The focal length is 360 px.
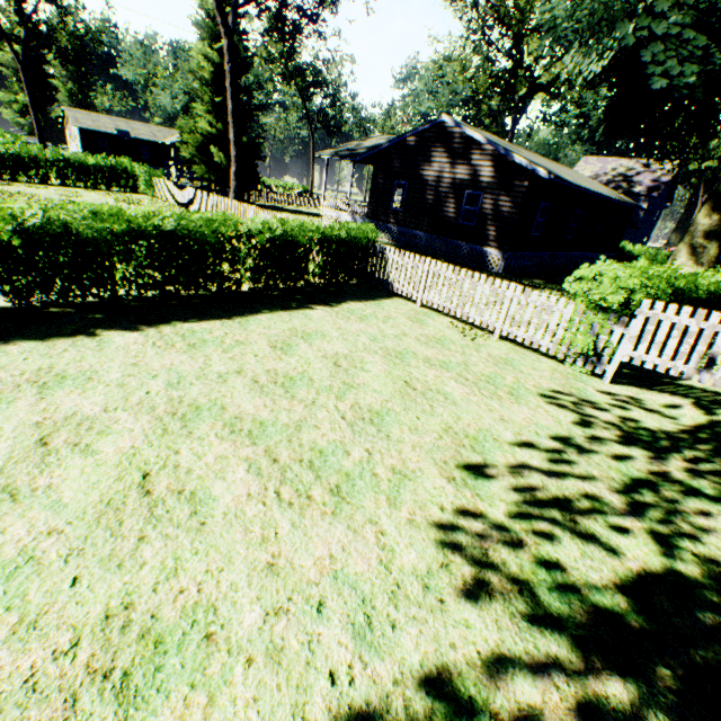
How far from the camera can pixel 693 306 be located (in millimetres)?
10344

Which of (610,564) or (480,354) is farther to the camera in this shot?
(480,354)

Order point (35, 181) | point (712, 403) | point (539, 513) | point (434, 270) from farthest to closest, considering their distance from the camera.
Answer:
point (35, 181), point (434, 270), point (712, 403), point (539, 513)

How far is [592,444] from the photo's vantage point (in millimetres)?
5320

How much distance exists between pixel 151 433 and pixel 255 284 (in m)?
5.74

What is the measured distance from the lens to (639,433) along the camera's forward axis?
19.1 ft

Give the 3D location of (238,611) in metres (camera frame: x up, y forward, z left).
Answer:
(-1.83, 2.62, 0.89)

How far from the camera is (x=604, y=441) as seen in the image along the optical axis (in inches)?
215

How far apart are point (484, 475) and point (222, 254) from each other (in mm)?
7051

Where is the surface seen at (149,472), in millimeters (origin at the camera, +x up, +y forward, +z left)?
(-1132, 3641, 2133)

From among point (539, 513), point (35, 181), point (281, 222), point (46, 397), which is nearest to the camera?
point (539, 513)

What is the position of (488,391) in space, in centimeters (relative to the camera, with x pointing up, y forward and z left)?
(-55, 636, -226)

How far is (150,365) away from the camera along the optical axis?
5.47m

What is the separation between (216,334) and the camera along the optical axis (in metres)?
6.84

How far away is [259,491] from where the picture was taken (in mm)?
3629

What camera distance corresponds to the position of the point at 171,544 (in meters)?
3.00

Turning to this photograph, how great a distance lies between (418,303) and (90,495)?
8.81 metres

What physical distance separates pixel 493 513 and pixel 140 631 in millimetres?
3233

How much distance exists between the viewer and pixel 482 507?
3.88 metres

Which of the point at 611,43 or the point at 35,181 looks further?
the point at 35,181

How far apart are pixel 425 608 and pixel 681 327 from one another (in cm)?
677

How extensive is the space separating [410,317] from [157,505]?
746 centimetres

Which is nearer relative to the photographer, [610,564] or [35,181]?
[610,564]
